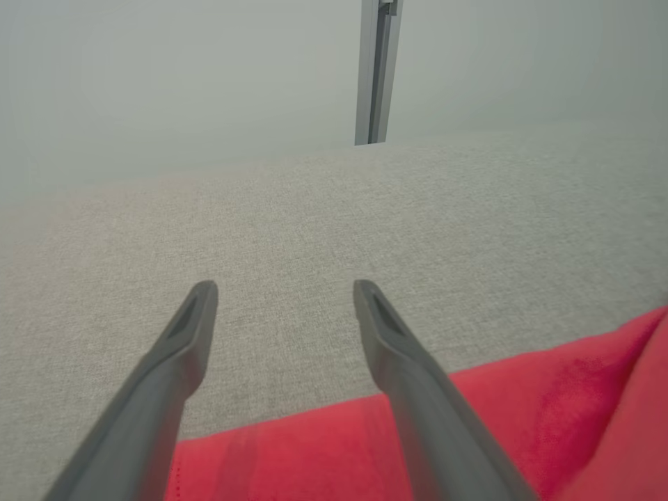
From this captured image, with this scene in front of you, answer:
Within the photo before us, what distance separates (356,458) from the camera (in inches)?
4.64

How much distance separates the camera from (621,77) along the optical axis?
0.79 meters

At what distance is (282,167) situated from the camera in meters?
0.35

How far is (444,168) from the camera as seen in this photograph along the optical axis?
1.096 feet

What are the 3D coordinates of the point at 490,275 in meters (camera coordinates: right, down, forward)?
(0.092, 0.015, 0.213)

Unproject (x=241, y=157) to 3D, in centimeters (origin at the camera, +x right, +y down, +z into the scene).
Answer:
(-18.0, -18.2, 65.9)

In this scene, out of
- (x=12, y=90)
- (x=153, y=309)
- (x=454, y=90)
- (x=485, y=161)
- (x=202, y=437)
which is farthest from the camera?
(x=454, y=90)

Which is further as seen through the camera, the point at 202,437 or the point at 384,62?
the point at 384,62

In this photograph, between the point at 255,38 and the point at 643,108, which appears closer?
the point at 255,38

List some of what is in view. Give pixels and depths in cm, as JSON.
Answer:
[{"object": "red cloth", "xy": [542, 418], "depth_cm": 13.1}]

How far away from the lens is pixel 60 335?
17.2 cm

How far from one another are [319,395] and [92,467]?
0.376 feet

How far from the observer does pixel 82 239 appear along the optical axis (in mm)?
247

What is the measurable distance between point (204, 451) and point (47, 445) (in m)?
0.08

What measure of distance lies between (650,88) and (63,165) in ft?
4.07

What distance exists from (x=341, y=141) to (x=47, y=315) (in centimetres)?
60.9

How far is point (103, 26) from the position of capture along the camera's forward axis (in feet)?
1.59

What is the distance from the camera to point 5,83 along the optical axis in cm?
47.9
